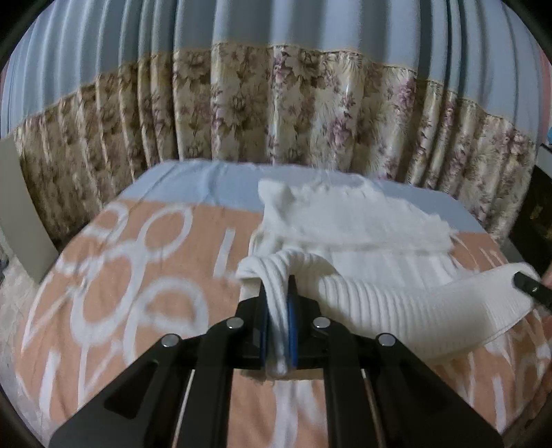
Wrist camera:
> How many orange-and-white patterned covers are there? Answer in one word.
One
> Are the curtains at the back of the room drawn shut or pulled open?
drawn shut
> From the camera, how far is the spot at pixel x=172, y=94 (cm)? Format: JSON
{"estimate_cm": 62.9}
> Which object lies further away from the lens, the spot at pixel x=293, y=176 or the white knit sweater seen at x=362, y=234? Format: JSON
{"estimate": "spot at pixel x=293, y=176"}
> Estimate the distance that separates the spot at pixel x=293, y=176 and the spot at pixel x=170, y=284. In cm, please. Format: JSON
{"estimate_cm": 39.7}
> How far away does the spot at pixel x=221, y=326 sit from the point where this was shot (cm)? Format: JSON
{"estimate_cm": 7.4}
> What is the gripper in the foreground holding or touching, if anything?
white ribbed fabric
